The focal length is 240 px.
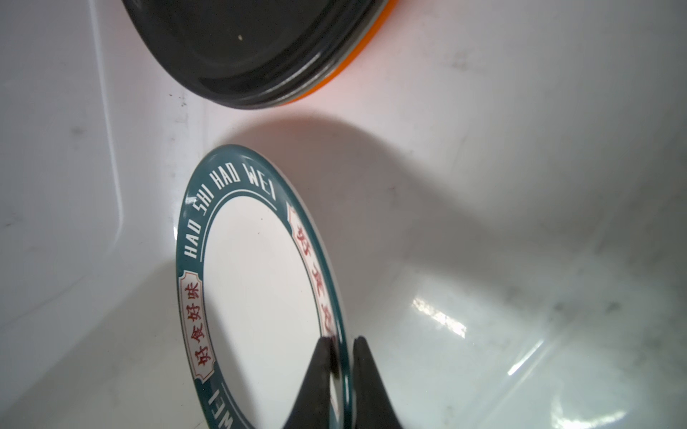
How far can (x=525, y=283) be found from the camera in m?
0.09

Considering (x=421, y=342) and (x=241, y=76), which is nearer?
(x=241, y=76)

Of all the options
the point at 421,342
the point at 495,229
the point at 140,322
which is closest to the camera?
the point at 495,229

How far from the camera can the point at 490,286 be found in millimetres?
94

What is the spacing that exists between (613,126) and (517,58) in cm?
3.1

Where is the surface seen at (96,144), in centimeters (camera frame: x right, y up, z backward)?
(-14.9, 3.8, -14.6)

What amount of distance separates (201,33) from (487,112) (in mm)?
115

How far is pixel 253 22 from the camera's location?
9.1 cm

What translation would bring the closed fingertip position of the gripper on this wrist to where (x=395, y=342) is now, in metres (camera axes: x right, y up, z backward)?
(0.028, -0.012, -0.028)

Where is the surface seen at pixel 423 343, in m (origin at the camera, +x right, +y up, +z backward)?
(0.038, -0.059, -0.115)

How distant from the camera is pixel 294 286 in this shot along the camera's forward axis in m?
0.13

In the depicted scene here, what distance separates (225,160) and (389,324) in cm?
11.7

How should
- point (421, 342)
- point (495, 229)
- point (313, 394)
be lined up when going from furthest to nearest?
1. point (421, 342)
2. point (495, 229)
3. point (313, 394)

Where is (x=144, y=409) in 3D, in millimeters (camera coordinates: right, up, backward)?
(-153, -143, -185)

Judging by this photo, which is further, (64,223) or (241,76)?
(64,223)

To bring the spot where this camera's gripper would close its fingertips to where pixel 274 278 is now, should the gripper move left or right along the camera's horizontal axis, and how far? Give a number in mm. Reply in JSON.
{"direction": "left", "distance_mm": 38}

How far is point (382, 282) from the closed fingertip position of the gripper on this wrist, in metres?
0.04

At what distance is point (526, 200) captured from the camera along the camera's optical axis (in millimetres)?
81

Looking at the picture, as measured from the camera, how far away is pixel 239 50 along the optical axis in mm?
93

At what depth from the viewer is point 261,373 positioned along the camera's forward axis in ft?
0.53

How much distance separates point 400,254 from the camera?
0.353 feet

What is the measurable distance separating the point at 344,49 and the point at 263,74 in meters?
0.03

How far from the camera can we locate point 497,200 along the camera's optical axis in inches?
3.35

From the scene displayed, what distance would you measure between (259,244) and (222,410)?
0.12 m

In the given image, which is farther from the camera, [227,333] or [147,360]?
[147,360]

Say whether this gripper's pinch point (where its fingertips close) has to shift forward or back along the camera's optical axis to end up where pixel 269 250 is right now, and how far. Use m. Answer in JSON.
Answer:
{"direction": "forward", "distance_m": 0.042}

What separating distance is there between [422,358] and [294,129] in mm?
121
